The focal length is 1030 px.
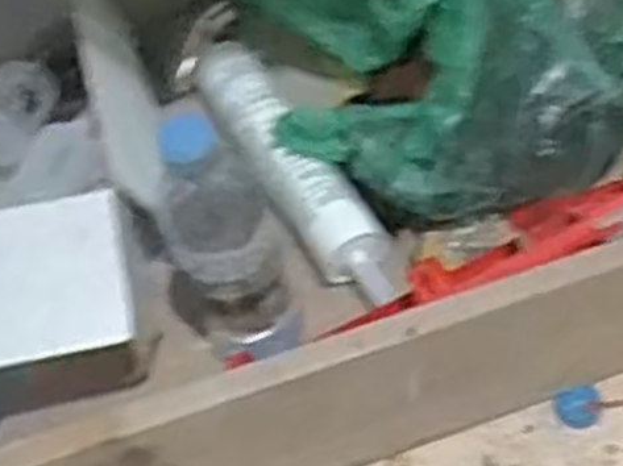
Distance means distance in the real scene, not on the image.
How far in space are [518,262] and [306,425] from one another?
0.156 meters

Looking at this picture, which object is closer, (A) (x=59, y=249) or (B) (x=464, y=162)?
(A) (x=59, y=249)

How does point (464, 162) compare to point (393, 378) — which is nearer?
point (393, 378)

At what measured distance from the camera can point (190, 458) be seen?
0.588 m

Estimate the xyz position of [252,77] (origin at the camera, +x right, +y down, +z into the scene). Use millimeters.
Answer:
(-44, -117, 796)

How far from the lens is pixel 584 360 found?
0.649m

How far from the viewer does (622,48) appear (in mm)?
696

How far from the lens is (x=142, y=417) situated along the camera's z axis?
554mm

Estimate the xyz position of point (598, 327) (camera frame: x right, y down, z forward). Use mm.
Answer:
(176, 58, 620)

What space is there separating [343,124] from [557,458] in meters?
0.275

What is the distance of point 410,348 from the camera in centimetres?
56.0

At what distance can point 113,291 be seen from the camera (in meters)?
0.613

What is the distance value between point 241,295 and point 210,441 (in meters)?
0.092

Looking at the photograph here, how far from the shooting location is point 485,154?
704mm

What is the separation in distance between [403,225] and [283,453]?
193 mm

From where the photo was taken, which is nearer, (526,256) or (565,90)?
(526,256)

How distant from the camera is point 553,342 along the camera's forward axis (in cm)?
61.9

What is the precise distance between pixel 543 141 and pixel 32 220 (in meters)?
0.331

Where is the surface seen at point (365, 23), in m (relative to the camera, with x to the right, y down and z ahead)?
(0.042, -0.160, 0.799)

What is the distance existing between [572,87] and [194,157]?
0.878 ft

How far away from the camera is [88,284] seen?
61.5cm
